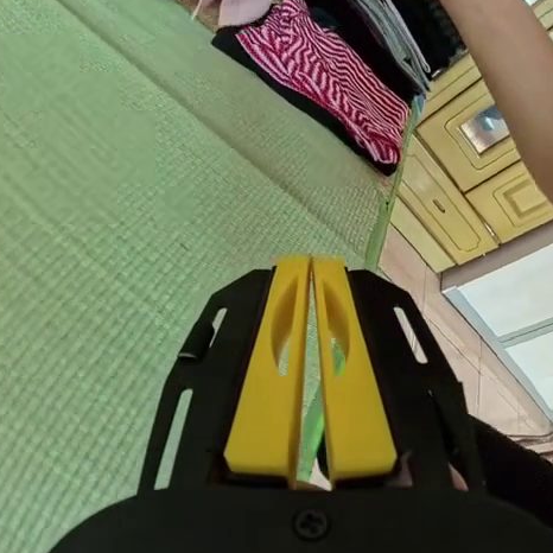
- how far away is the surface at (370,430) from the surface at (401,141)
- About 59.3 centimeters, straight-line.
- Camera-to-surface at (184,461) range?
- That's 6.3 centimeters.
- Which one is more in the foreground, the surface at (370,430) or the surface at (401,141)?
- The surface at (370,430) is closer.
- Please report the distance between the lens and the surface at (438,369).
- It's roughly 7.6 centimeters from the lens.
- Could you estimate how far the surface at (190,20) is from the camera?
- 40.8 centimeters.
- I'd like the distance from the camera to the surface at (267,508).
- It's 5.0 centimeters away.
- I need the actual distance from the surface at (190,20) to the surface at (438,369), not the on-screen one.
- About 55.2 centimeters, straight-line.
